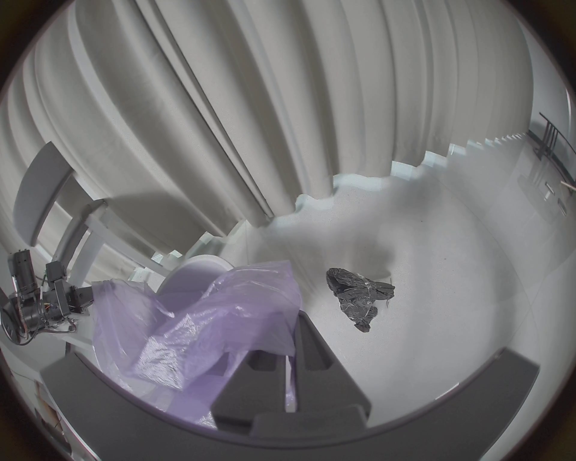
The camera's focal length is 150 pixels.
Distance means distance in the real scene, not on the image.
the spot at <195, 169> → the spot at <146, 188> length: 20 cm.
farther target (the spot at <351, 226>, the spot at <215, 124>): The spot at <351, 226>.
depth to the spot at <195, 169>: 41 cm.
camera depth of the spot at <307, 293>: 39 cm.
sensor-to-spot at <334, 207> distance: 53 cm.
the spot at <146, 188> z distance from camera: 40 cm.
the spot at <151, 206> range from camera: 44 cm.
